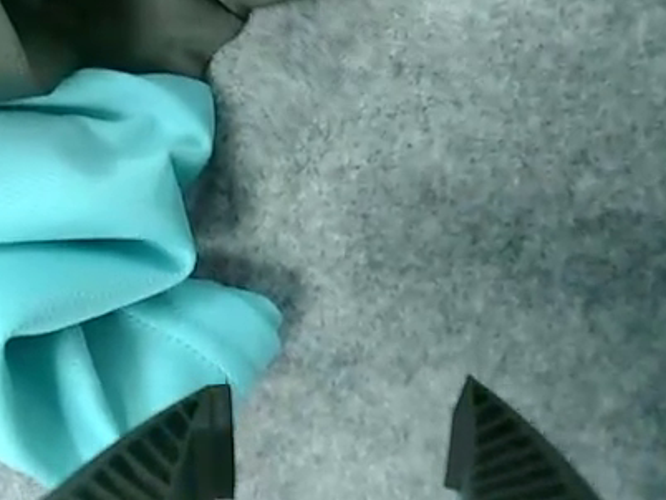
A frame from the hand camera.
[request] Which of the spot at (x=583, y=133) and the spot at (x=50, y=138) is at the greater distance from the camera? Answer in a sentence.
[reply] I think the spot at (x=583, y=133).
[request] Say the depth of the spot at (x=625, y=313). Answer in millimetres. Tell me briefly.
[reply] Somewhere near 198 millimeters.
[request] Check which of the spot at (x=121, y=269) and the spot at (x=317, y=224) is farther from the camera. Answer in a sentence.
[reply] The spot at (x=317, y=224) is further away.
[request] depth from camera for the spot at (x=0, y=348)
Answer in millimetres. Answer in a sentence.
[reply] I'd say 145 millimeters.
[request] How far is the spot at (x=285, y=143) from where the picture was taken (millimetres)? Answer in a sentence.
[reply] The depth is 201 millimeters.
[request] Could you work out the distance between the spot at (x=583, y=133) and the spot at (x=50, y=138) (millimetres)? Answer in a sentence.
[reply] That's roughly 132 millimeters.
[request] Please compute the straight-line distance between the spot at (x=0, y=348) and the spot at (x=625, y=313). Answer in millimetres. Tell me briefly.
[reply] About 150 millimeters apart.
